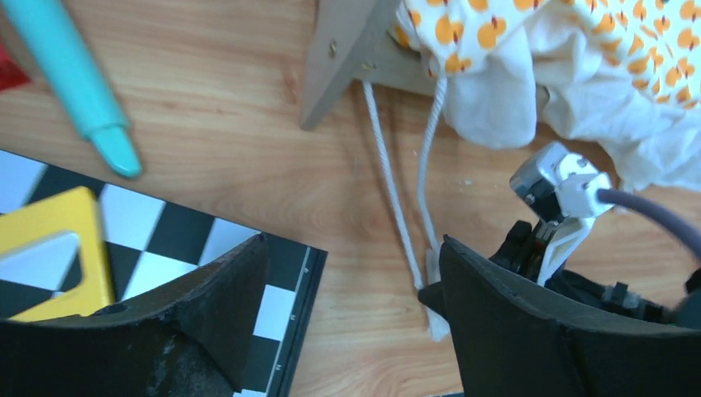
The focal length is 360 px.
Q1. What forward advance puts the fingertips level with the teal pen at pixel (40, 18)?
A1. around 0.164 metres

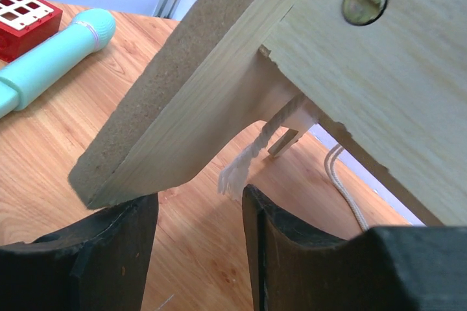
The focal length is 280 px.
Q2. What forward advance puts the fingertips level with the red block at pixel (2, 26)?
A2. around 0.162 metres

